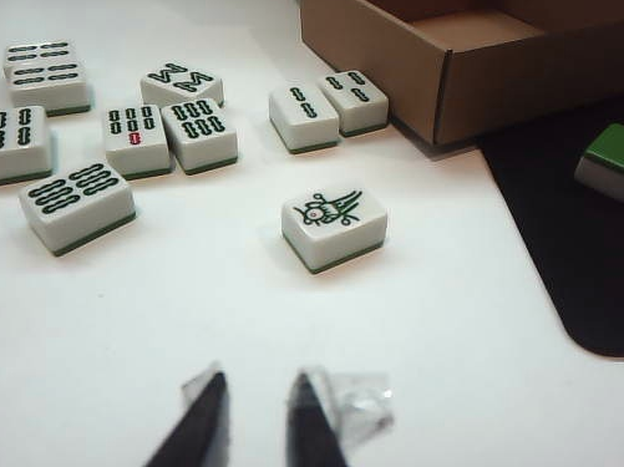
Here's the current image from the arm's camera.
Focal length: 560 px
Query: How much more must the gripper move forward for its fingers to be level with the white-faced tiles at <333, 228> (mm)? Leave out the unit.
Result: 150
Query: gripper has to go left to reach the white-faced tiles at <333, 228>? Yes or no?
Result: No
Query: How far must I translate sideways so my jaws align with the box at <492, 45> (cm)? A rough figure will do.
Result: right: 10
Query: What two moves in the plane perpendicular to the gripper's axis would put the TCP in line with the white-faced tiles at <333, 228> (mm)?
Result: right: 16, down: 71
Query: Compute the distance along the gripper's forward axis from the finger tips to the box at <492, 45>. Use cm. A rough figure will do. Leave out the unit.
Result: 24
